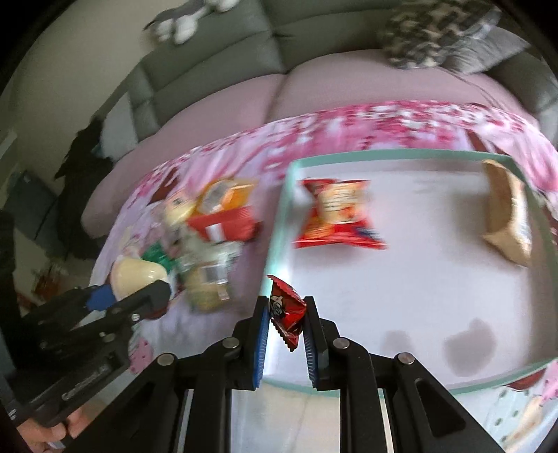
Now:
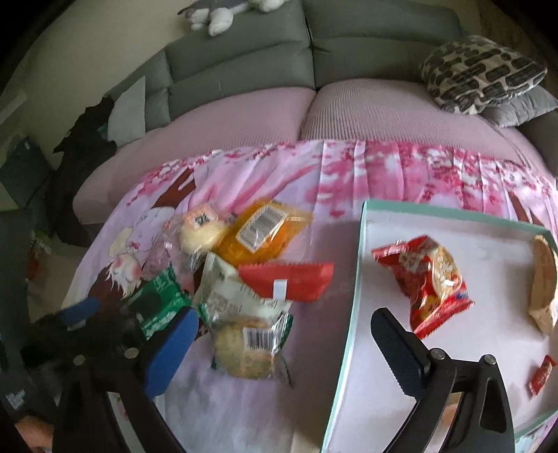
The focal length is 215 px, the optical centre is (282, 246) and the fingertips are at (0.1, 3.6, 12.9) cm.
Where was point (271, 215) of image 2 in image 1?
[223, 187]
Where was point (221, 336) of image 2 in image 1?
[189, 278]
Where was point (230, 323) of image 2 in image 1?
[194, 267]
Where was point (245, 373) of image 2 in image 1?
[207, 306]
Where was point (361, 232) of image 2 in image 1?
[286, 184]
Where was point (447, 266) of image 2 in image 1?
[347, 198]
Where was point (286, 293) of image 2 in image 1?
[224, 235]
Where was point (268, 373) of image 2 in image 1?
[221, 302]
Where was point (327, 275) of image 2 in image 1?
[250, 217]
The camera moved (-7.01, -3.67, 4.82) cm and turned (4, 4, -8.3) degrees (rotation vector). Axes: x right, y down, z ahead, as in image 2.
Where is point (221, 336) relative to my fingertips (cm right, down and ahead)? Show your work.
Match in image 1: (189, 278)
Lens distortion: too large to triangulate
Depth by eye ~ 15.0 cm
Right of the camera ~ -4.7 cm
Down from the camera ~ 7.0 cm
From the fingertips = (right, down, depth) - fingertips = (-4.7, 7.0, 15.0) - (0.1, 3.6, 12.9) = (-4.8, 3.4, 2.1) cm
Between the fingers? no
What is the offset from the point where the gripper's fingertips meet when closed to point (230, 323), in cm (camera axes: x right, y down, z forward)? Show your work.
Match in image 1: (194, 267)
Lens distortion: too large to triangulate
Depth by eye ~ 15.3 cm
Right of the camera ~ -4.0 cm
Down from the camera ~ 5.9 cm
From the fingertips = (right, down, depth) - fingertips = (-4.0, 5.9, 15.3) - (0.1, 3.6, 12.9) = (-4.1, 2.3, 2.4) cm
Between the fingers? no
